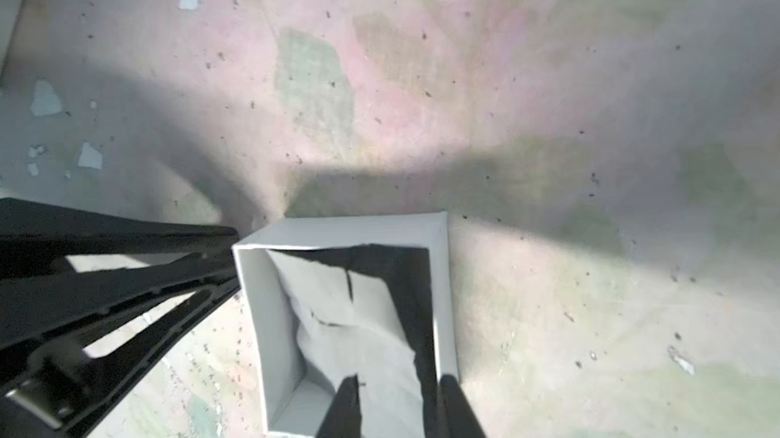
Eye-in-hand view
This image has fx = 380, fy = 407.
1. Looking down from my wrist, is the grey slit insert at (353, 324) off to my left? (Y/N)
Y
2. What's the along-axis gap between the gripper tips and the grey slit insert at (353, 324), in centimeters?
3.1 centimeters
